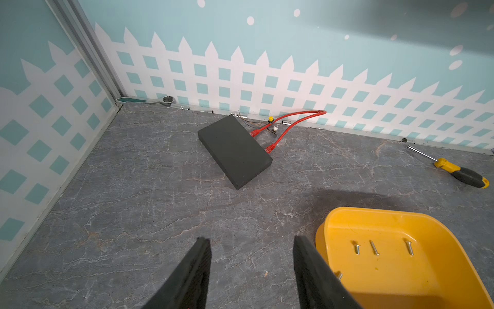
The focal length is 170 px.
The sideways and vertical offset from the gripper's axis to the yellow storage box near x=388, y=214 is 25.3 centimetres to the right and 15.2 centimetres down.
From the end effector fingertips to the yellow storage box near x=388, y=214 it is 34.0 centimetres.
